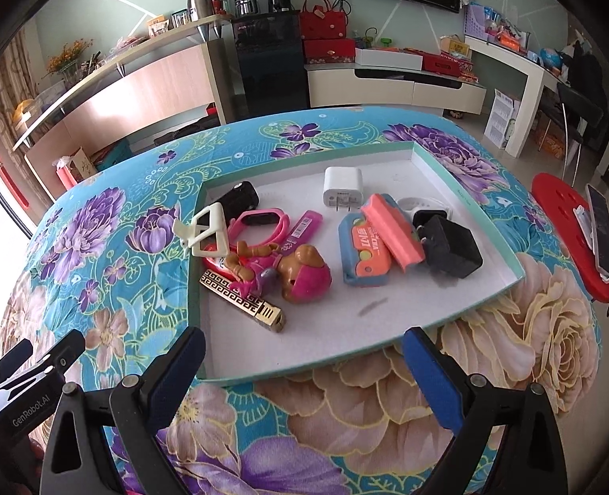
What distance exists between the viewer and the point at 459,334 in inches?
6.46

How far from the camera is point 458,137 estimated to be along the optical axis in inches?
14.20

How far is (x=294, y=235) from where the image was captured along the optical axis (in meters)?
0.228

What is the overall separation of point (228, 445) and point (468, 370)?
7.64 inches

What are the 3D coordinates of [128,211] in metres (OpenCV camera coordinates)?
(-0.275, -0.061, 0.307)

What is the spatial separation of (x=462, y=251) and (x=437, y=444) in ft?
0.502

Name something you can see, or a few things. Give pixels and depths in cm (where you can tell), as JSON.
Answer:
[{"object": "pink watch", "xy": [263, 225], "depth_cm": 25.4}, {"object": "gold patterned bar", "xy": [243, 303], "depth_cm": 18.1}, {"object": "black charger", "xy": [453, 247], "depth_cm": 16.5}, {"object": "phone", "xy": [600, 229]}, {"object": "white charger", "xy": [340, 185], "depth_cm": 24.5}, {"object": "shallow teal-rimmed tray", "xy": [474, 203], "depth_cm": 21.5}]

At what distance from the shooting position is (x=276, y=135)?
376 mm

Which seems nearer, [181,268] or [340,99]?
[181,268]

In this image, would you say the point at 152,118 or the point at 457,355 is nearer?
the point at 457,355

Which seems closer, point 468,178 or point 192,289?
point 192,289

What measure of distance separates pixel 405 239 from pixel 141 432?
7.82 inches

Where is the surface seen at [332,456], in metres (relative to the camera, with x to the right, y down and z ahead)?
(0.020, 0.143, 0.121)

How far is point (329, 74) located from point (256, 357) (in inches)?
53.52

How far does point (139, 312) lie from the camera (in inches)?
8.00

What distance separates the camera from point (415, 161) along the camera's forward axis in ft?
0.996

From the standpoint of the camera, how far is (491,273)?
192 millimetres

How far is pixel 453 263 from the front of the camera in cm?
17.3
